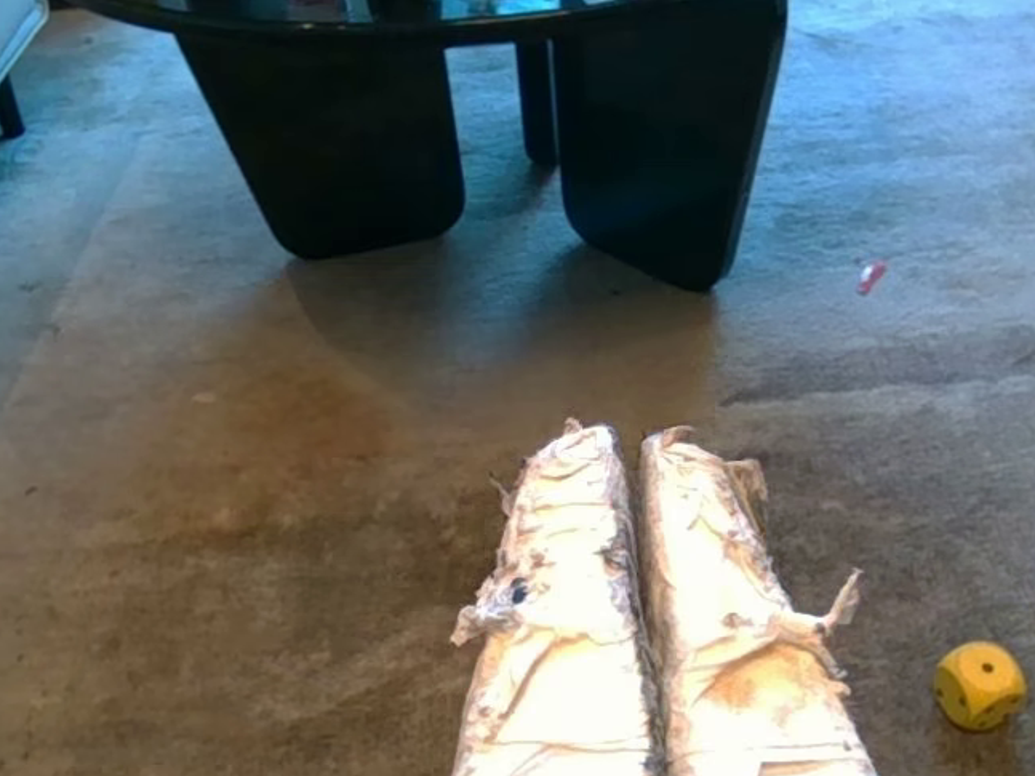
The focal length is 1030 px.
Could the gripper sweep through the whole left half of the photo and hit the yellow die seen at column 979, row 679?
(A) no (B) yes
(A)

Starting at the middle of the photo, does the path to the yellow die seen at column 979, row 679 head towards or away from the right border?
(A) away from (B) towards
(B)

